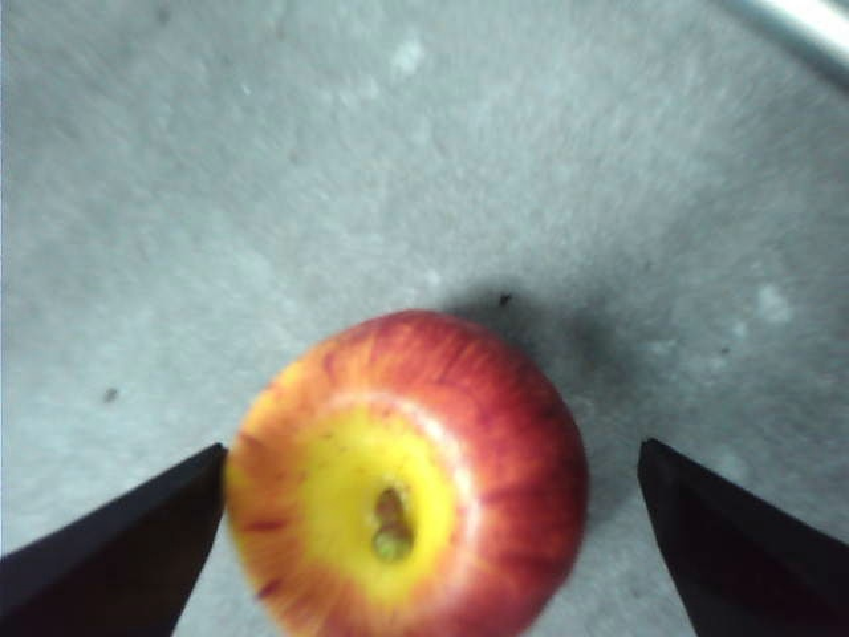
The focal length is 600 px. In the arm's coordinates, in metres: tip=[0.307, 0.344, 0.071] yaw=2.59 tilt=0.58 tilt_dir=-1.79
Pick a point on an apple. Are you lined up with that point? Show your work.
Apple: at (409, 494)
Going straight down, the gripper lands at: (439, 460)
Offset right in the picture ≈ -0.002 m
Offset up in the picture ≈ -0.005 m
Picture right, in the arm's axes = (cos(yaw), sin(yaw)) = (cos(2.59), sin(2.59)) = (-0.852, 0.524)
Picture up, in the arm's axes = (-sin(yaw), cos(yaw)) = (-0.524, -0.852)
Move = offset right × picture right + offset up × picture up = -0.002 × (-0.852, 0.524) + (-0.005) × (-0.524, -0.852) = (0.004, 0.003) m
Target = tip + move = (0.307, 0.344) + (0.004, 0.003) = (0.311, 0.347) m
Length of the move = √(0.004² + 0.003²) = 0.005 m
Lined up (within 0.02 m)? 0.005 < 0.02, so yes
